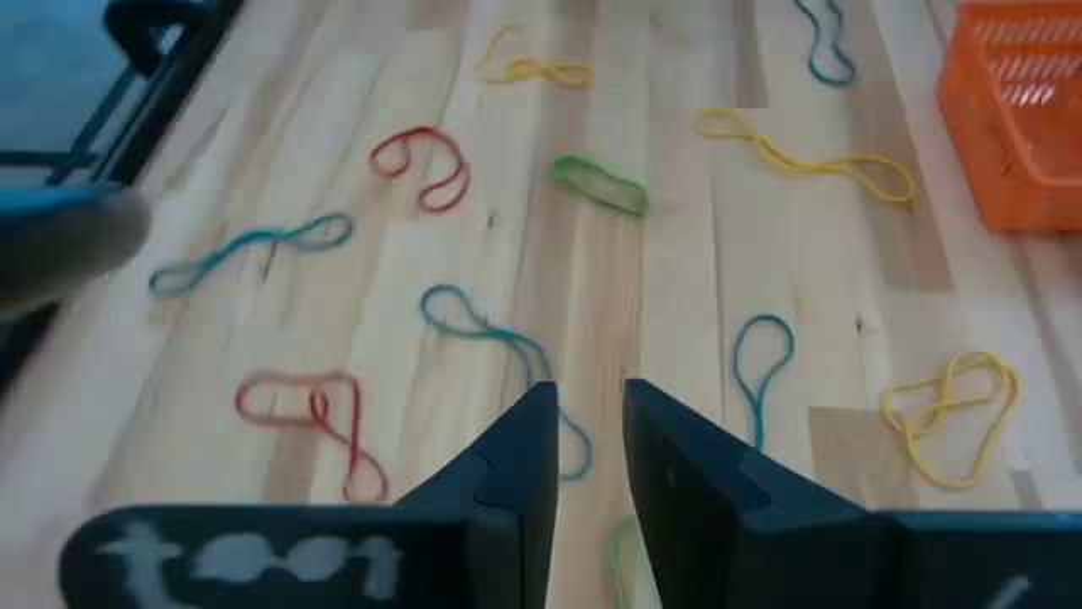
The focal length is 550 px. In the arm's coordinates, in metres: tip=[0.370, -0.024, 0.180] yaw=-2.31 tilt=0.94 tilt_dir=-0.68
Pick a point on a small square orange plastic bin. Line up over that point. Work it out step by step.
Small square orange plastic bin: at (1011, 70)
Where the gripper would land: (599, 562)
Gap right in the image ≈ 0.291 m
Gap up in the image ≈ 0.292 m
Image right, in the arm's axes = (cos(yaw), sin(yaw)) = (cos(-2.31), sin(-2.31)) = (-0.674, -0.739)
Image up, in the arm's axes = (-sin(yaw), cos(yaw)) = (0.739, -0.674)
Move = gap right × image right + gap up × image up = 0.291 × (-0.674, -0.739) + 0.292 × (0.739, -0.674) = (0.020, -0.412) m
New position = tip + move = (0.370, -0.024) + (0.020, -0.412) = (0.390, -0.436) m
Length of the move = √(0.020² + (-0.412)²) = 0.412 m
Lined up before the move (within 0.02 m)? 0.412 ≥ 0.02, so no
